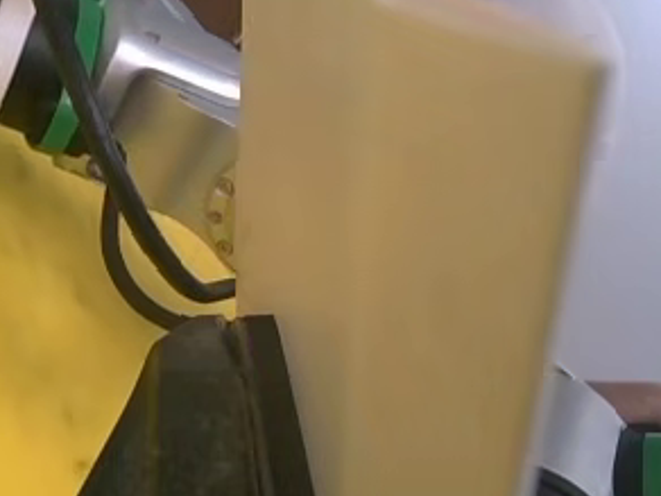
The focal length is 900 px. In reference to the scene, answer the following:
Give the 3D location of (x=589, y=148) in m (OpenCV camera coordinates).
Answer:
(0.012, -0.005, 0.043)

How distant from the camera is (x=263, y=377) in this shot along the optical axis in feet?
0.23

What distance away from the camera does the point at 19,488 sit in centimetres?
22.9

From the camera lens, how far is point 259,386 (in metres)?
0.07

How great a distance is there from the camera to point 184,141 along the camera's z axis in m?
0.29

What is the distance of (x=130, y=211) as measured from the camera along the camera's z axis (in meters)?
0.25

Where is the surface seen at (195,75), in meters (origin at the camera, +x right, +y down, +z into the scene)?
(-0.044, -0.056, 0.289)

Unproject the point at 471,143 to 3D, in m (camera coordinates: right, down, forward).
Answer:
(0.007, -0.006, 0.049)

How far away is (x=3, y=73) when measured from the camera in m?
0.26

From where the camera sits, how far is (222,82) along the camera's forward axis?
0.30 metres

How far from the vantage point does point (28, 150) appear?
34.8 cm

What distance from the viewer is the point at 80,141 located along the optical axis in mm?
283
